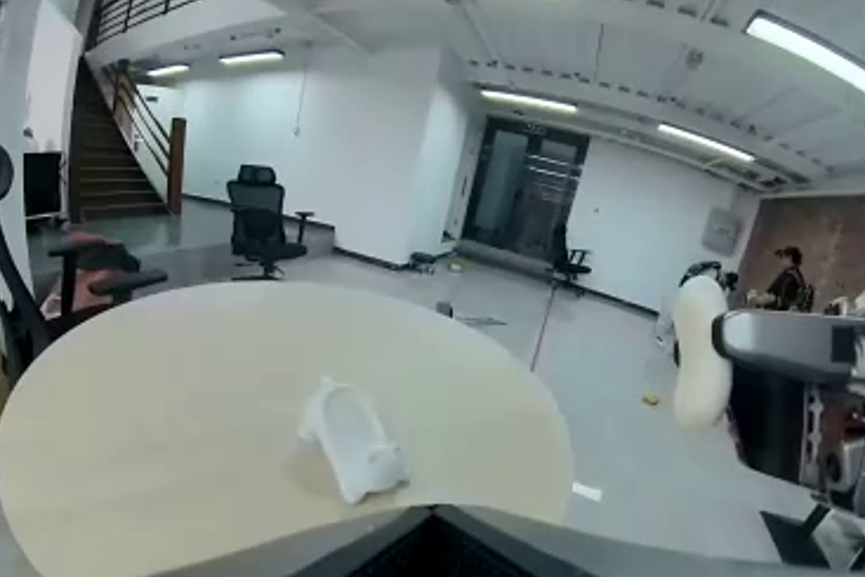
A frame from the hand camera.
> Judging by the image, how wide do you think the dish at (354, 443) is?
0.076 metres.
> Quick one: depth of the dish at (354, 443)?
0.400 metres.
